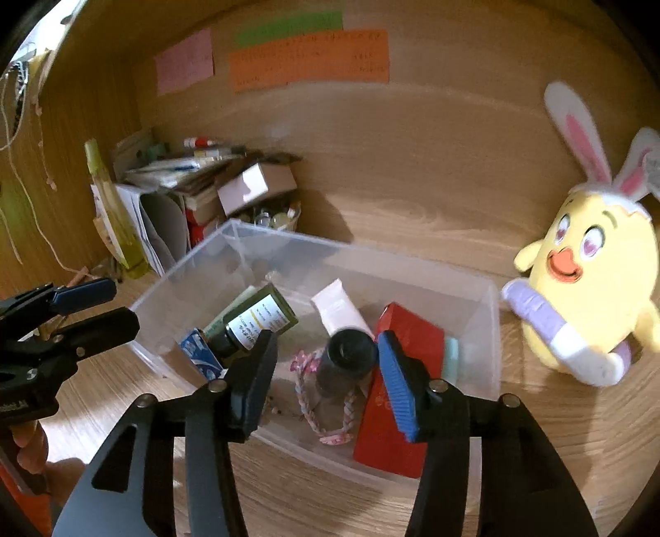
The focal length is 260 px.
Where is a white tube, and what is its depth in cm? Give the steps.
Location: (340, 310)
Edge pixels: (324, 327), (355, 308)
Apparent size = sqrt((355 - 324)^2 + (327 - 308)^2) = 36 px
Real size ≈ 3.0 cm
Depth = focal length * real size / apparent size = 260 * 3.0 / 36 = 21.7 cm
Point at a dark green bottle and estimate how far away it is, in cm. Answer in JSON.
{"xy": [264, 316], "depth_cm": 19.4}
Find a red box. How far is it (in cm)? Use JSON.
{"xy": [377, 433], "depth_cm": 12.3}
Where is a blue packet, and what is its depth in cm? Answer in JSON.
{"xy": [200, 351], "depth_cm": 18.8}
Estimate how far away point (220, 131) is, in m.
0.310
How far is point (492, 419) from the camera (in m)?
0.061
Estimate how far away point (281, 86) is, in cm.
24.3
